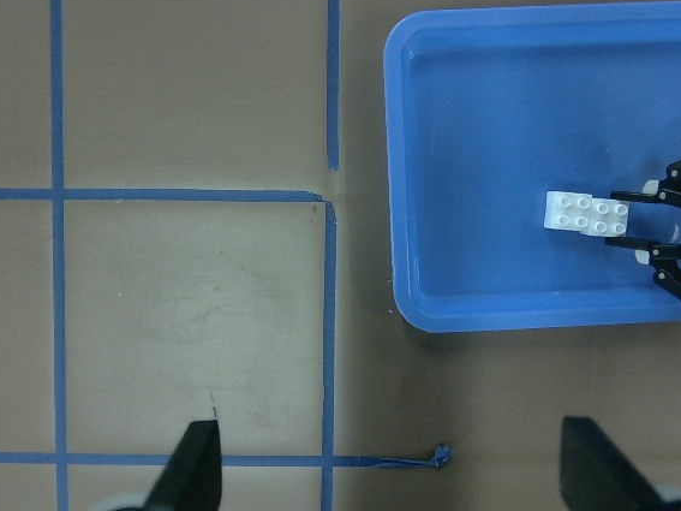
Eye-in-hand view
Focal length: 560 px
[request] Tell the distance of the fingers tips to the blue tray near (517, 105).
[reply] 0.392 m
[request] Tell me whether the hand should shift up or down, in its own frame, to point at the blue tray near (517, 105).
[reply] up
